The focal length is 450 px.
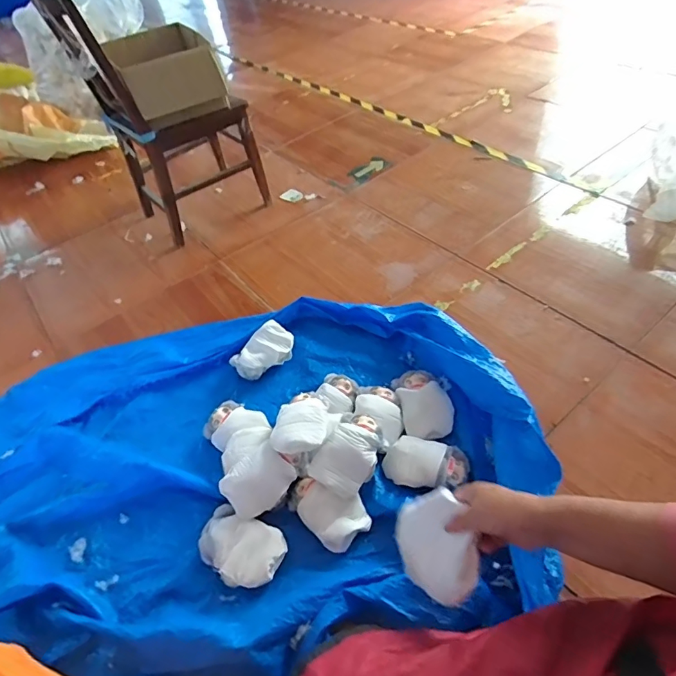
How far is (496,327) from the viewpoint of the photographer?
1.25 metres

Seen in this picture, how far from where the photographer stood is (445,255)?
4.895ft

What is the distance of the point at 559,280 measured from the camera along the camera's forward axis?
4.360ft

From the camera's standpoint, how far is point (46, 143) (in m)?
1.96

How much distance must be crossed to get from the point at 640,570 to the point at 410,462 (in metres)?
0.56

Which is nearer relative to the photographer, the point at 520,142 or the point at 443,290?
the point at 443,290

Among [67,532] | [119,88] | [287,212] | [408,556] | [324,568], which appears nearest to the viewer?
[408,556]

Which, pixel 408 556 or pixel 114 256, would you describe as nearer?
pixel 408 556

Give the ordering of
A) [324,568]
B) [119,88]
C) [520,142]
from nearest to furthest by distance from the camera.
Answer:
1. [324,568]
2. [119,88]
3. [520,142]

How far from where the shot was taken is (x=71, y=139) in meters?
1.97

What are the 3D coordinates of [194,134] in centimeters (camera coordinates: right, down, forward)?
(-48.9, -69.6, 155.4)

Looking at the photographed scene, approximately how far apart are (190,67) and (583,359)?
53.81 inches

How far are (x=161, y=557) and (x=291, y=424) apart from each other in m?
0.38

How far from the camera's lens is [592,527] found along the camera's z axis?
0.45 meters

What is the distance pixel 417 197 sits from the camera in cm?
168.1

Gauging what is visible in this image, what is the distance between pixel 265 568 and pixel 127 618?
0.963 feet

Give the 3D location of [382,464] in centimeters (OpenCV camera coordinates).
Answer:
(10.0, 28.0, 101.4)

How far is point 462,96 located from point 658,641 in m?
2.45

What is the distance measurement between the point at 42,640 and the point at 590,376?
130.6 cm

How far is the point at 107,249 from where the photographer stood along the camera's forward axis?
170.8cm

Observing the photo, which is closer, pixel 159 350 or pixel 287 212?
pixel 159 350

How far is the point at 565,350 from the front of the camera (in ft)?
3.85

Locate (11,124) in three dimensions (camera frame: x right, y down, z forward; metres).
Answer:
(-1.449, -0.952, 2.050)
